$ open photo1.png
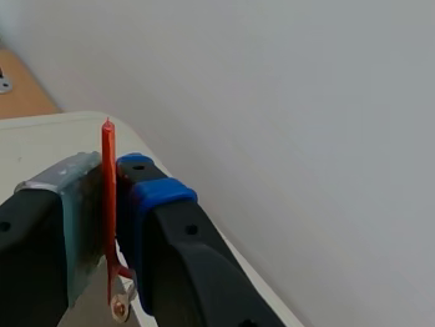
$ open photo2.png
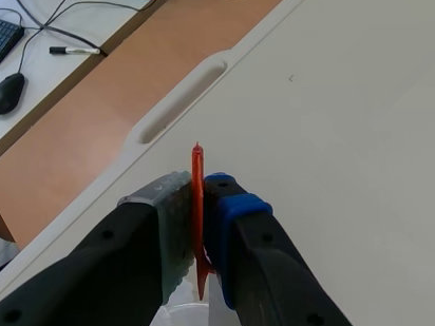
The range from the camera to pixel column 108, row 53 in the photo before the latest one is 917 millimetres.
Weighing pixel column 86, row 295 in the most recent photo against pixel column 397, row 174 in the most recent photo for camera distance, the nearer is pixel column 86, row 295 in the most recent photo.
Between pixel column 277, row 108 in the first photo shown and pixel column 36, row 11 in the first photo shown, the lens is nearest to pixel column 277, row 108 in the first photo shown.
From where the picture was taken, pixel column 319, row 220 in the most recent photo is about 265 millimetres away.
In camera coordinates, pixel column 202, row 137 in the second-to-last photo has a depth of 821 millimetres.
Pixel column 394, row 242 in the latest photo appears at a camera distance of 240 millimetres.
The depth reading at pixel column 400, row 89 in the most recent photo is 288 millimetres.
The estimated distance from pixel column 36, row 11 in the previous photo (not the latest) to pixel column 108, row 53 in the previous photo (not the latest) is 252 millimetres.
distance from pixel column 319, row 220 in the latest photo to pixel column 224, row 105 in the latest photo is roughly 130 millimetres
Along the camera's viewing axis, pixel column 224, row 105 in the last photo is 343 millimetres out.
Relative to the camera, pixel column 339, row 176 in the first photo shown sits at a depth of 692 millimetres.
